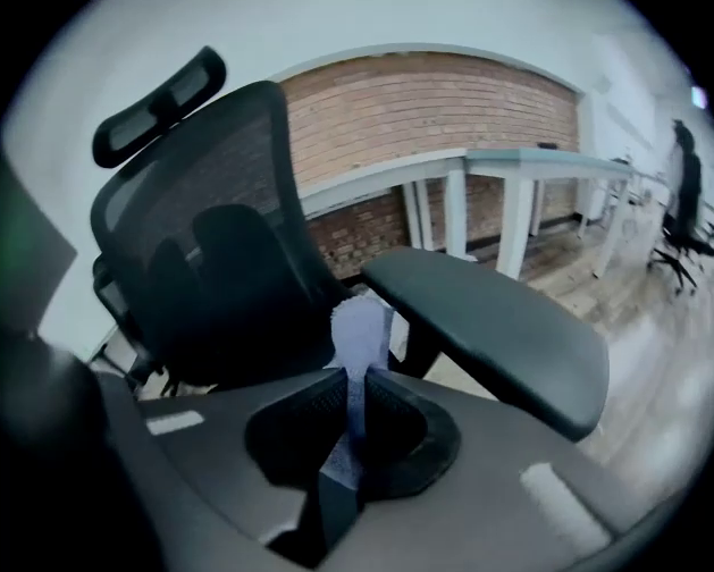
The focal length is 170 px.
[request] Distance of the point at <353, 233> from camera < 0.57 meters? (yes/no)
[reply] no
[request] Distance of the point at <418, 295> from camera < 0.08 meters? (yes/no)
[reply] no
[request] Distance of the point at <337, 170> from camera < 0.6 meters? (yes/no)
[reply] no
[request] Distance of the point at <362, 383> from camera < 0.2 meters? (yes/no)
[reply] yes
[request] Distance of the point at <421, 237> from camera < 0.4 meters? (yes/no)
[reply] no
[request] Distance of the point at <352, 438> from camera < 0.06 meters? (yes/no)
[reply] no
